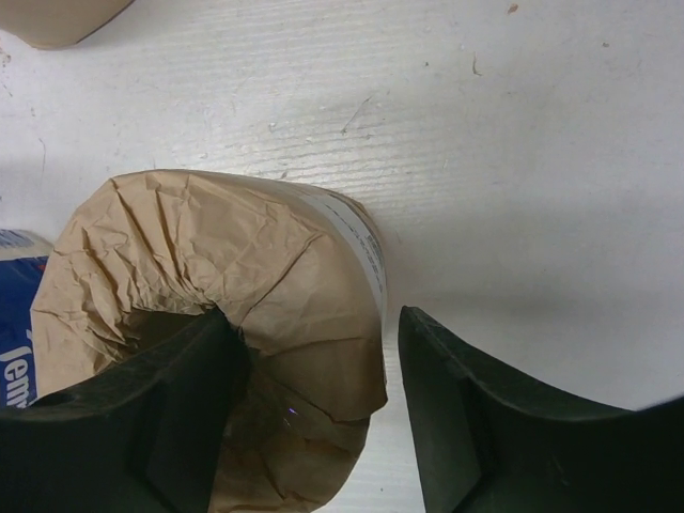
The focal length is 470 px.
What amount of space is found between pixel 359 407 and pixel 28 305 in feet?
0.605

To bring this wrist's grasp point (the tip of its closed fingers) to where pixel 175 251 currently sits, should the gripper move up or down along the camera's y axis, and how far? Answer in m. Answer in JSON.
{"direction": "up", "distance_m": 0.019}

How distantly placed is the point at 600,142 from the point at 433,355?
0.158 metres

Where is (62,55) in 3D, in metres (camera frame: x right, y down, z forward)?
(-0.151, -0.109, 0.243)

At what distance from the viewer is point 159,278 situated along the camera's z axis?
0.386 ft

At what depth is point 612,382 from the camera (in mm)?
217

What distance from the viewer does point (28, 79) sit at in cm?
24.7

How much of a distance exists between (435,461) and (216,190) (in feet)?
0.271

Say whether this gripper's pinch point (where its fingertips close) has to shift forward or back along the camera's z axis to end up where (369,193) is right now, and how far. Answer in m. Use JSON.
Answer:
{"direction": "forward", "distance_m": 0.076}

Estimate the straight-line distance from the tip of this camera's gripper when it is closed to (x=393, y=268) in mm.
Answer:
86

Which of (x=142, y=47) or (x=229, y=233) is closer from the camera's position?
(x=229, y=233)

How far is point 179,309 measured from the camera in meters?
0.121

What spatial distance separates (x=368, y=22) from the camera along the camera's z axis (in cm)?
21.7

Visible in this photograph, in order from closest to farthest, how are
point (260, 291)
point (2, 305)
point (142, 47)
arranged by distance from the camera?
point (260, 291) → point (2, 305) → point (142, 47)

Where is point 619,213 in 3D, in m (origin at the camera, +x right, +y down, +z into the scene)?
(0.123, -0.019, 0.209)

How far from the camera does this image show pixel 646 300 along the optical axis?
21.1 centimetres

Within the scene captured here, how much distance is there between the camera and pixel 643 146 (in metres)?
0.205

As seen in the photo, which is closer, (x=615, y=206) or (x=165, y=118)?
(x=615, y=206)

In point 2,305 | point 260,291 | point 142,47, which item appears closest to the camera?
point 260,291

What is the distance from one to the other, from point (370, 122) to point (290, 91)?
0.043m

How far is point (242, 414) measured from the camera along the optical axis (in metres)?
0.123

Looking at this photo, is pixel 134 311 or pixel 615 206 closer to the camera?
pixel 134 311

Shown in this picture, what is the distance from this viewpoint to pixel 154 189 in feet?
0.389

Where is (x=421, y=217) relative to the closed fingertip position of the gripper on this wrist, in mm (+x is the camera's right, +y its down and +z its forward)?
(46, -37, 73)

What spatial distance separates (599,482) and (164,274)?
10.2cm

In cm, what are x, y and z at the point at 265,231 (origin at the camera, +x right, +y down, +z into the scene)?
(-1.9, -0.6, 11.6)

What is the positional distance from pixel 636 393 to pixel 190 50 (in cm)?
27.1
